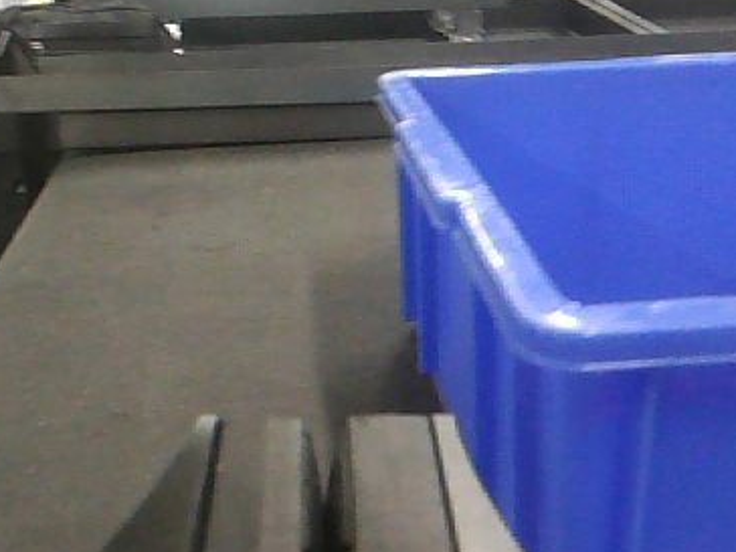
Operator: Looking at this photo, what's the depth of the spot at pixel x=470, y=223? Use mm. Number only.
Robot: 396
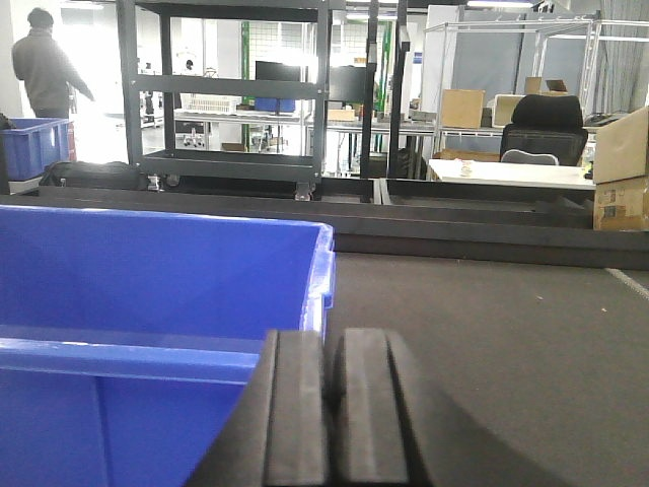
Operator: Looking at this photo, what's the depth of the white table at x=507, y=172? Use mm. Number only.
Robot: 2521
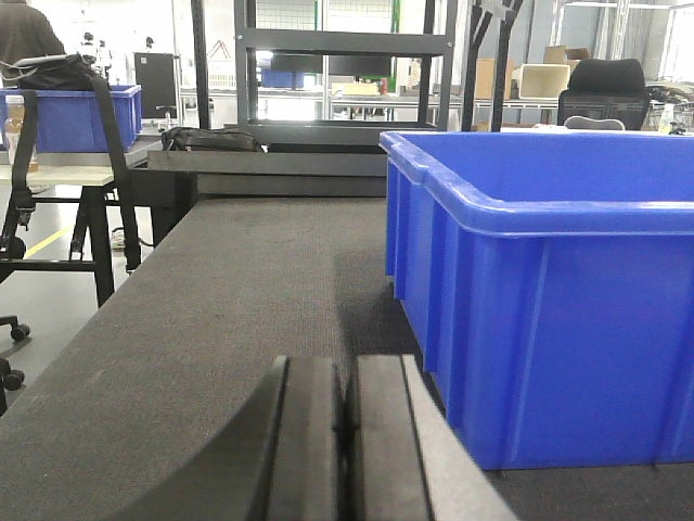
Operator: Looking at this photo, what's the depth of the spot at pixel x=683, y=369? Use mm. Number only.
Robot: 323
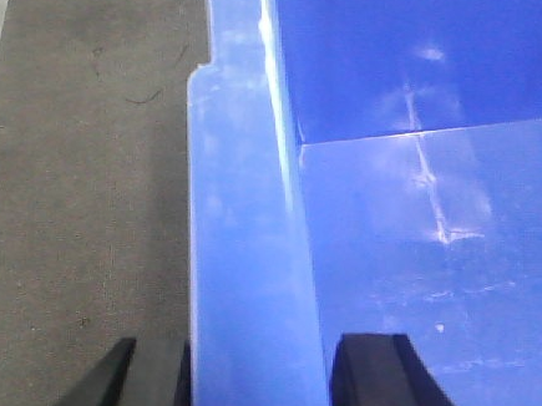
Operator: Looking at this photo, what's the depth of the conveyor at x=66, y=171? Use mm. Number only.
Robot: 597
